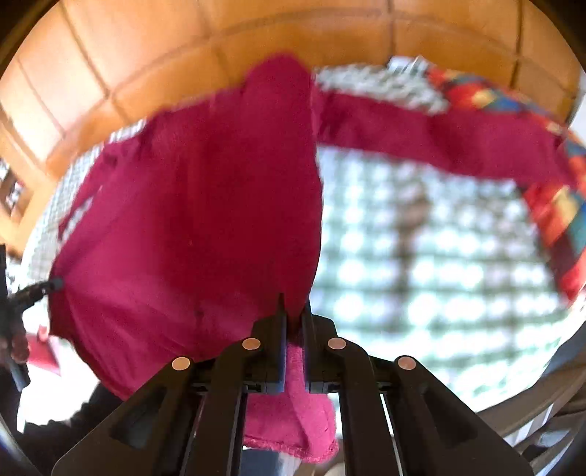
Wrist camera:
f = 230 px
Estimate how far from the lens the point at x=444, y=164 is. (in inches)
around 8.8 inches
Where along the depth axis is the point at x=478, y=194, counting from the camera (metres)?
around 0.203 metres
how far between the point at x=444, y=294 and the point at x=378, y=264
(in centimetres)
around 7.1 centimetres
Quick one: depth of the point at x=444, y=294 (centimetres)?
around 16.8 centimetres
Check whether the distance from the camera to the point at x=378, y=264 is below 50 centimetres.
yes
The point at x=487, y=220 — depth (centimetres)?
around 18.3 centimetres
